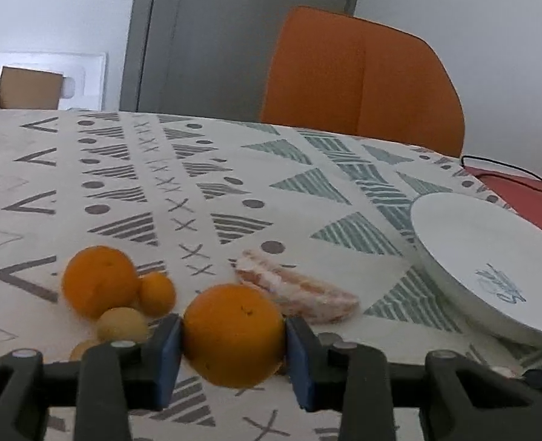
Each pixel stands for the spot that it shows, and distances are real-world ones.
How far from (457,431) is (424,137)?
36.30 inches

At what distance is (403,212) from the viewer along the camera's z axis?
0.447 metres

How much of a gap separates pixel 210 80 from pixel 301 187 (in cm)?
140.7

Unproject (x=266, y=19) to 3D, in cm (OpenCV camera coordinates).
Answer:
(-0.7, -78.8, 165.4)

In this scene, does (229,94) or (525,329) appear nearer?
(525,329)

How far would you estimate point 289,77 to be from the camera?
761mm

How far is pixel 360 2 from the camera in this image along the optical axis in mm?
1697

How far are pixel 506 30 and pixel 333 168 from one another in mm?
930

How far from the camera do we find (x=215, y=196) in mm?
367

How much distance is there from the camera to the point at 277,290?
27.8cm

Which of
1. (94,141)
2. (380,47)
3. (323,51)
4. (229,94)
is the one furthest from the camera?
(229,94)

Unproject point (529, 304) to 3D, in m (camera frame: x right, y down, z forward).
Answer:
(0.231, 0.074, 0.348)

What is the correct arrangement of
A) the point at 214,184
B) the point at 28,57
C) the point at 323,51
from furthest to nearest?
the point at 28,57, the point at 323,51, the point at 214,184

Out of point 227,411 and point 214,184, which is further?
point 214,184

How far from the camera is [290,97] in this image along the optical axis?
766 millimetres

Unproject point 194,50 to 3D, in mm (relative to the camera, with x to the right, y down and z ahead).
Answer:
(-288, -654, 1629)

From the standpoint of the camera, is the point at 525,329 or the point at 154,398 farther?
the point at 525,329

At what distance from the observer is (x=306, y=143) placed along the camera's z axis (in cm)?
54.5

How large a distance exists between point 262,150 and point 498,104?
913 mm

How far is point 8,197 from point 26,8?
56.46 inches

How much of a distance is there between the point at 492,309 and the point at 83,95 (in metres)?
1.632

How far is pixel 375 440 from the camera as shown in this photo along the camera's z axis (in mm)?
65

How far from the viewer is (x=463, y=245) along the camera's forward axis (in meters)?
0.400
